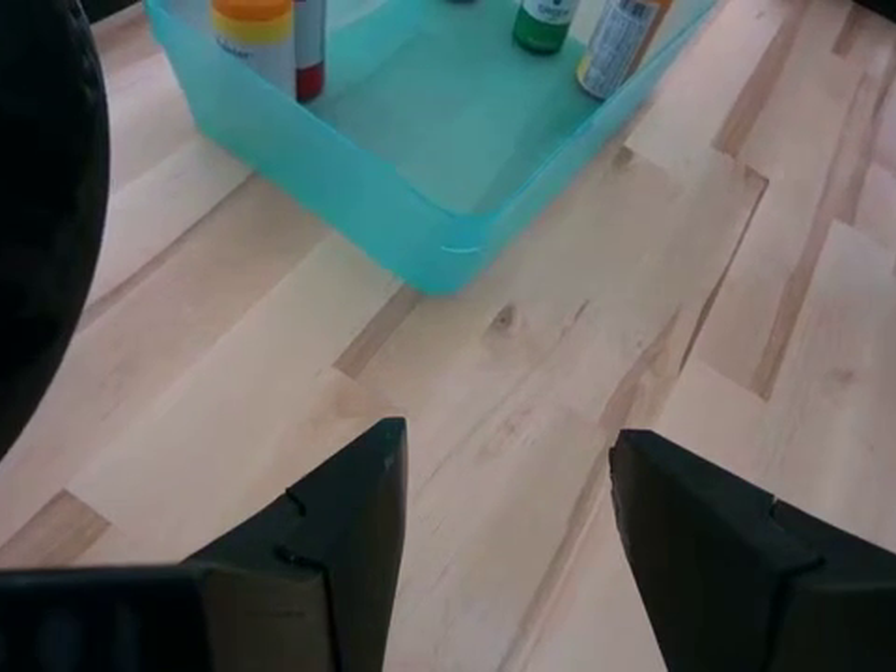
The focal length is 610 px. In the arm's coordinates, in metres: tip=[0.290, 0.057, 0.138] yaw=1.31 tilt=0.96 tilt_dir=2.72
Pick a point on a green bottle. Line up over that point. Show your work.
Green bottle: pixel (532, 30)
Spot straight below the gripper: (405, 596)
Error right in the picture ≈ 0.054 m
Error up in the picture ≈ 0.324 m
Picture right, in the arm's axes = (cos(yaw), sin(yaw)) = (cos(1.31), sin(1.31)) = (0.258, 0.966)
Picture up, in the arm's axes = (-sin(yaw), cos(yaw)) = (-0.966, 0.258)
Move = error right · picture right + error up · picture up = 0.054 · (0.258, 0.966) + 0.324 · (-0.966, 0.258) = (-0.299, 0.136) m
New position = tip + move = (0.290, 0.057) + (-0.299, 0.136) = (-0.009, 0.193) m
Length of the move = √((-0.299)² + 0.136²) = 0.328 m
Already lined up (within 0.02 m)? 0.328 ≥ 0.02, so no
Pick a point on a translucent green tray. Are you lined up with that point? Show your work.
Translucent green tray: pixel (452, 129)
Spot straight below the gripper: (405, 596)
Error right in the picture ≈ 0.010 m
Error up in the picture ≈ 0.243 m
Picture right, in the arm's axes = (cos(yaw), sin(yaw)) = (cos(1.31), sin(1.31)) = (0.258, 0.966)
Picture up, in the arm's axes = (-sin(yaw), cos(yaw)) = (-0.966, 0.258)
Move = error right · picture right + error up · picture up = 0.010 · (0.258, 0.966) + 0.243 · (-0.966, 0.258) = (-0.232, 0.072) m
New position = tip + move = (0.290, 0.057) + (-0.232, 0.072) = (0.058, 0.129) m
Length of the move = √((-0.232)² + 0.072²) = 0.243 m
Lined up (within 0.02 m)? 0.243 ≥ 0.02, so no
